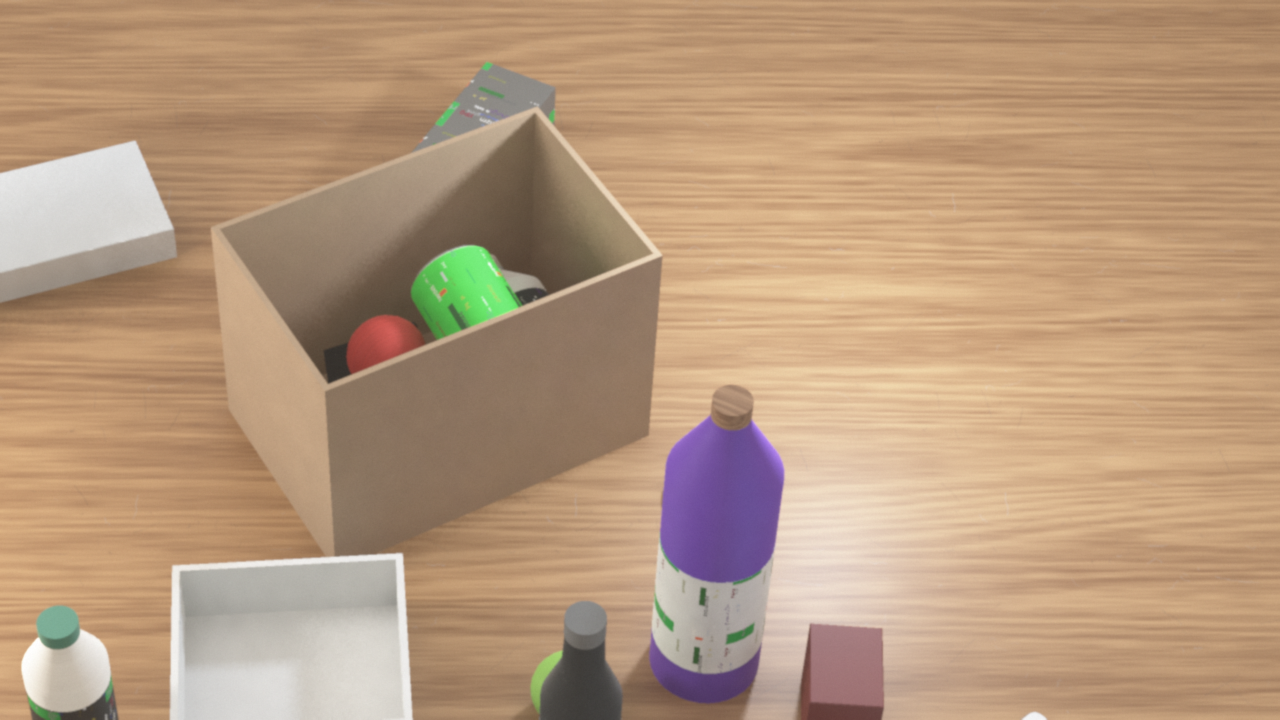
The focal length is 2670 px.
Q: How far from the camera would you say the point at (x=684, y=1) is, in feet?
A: about 8.8 feet
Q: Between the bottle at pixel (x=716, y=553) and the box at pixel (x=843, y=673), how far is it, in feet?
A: about 0.5 feet
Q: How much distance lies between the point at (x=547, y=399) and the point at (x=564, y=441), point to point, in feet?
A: about 0.2 feet
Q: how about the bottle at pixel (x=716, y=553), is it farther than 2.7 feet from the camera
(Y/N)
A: Y
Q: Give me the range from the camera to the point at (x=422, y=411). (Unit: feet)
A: about 6.9 feet
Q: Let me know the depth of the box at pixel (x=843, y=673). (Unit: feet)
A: about 6.7 feet
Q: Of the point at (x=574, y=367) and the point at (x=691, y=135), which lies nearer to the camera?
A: the point at (x=574, y=367)
